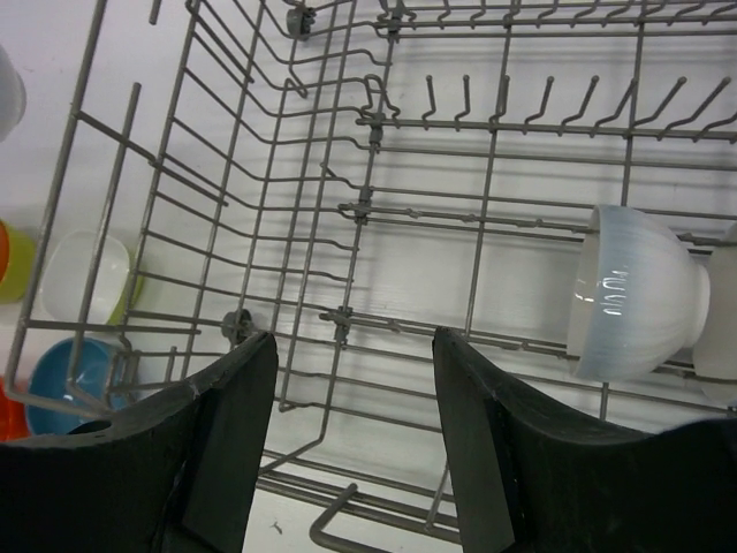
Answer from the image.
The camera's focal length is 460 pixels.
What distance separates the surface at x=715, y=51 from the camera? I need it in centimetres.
38.0
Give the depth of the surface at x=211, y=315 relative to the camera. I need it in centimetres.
47.3
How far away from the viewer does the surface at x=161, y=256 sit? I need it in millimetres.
501
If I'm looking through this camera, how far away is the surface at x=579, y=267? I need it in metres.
0.372
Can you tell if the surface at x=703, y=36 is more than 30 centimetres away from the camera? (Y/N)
Y
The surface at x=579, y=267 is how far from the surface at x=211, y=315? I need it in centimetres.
35.5
